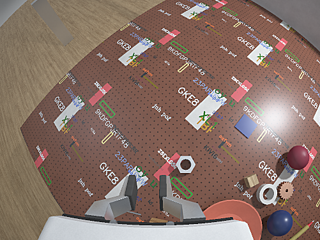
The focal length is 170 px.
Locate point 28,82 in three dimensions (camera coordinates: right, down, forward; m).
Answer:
(-1.331, -0.393, 1.384)

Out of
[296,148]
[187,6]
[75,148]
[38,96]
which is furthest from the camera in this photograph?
[38,96]

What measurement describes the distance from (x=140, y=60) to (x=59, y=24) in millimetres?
1317

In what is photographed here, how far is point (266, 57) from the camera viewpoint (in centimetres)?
45.6

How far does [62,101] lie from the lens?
0.494 meters

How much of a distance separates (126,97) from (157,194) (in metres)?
0.267

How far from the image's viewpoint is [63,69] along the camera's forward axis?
134.4cm

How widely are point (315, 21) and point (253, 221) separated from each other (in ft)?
2.320

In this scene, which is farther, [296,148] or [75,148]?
[75,148]

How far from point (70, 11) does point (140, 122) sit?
2.132 meters

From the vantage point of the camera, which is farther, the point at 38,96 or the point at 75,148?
the point at 38,96

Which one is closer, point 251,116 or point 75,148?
point 251,116

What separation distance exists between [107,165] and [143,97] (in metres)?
0.202

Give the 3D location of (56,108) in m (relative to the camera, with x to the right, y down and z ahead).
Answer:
(-0.334, -0.039, 0.490)

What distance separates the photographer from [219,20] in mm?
521

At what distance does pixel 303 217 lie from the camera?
0.980 ft

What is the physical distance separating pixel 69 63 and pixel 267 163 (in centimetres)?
159.2

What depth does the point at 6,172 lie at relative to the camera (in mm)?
1127

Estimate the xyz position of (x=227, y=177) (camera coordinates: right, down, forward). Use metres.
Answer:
(0.157, 0.134, 0.370)

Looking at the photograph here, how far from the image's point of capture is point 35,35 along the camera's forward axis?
5.410ft

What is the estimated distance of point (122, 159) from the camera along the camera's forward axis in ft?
1.360

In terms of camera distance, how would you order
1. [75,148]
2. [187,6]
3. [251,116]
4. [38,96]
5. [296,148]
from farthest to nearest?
1. [38,96]
2. [187,6]
3. [75,148]
4. [251,116]
5. [296,148]

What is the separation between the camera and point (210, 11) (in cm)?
54.0
